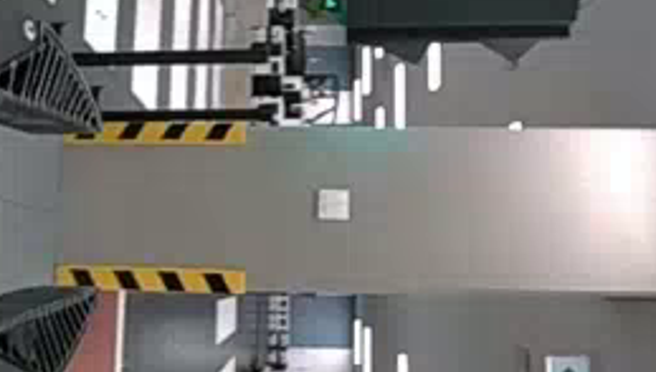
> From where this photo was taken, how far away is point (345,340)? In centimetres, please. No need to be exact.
1343 cm
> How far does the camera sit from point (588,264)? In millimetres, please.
2280 mm
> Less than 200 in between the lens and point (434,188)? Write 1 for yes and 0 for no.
1
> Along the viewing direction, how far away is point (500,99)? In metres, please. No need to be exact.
4.74 m
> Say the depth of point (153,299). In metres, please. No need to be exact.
3.83 m
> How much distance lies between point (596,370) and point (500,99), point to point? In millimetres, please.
2356 mm
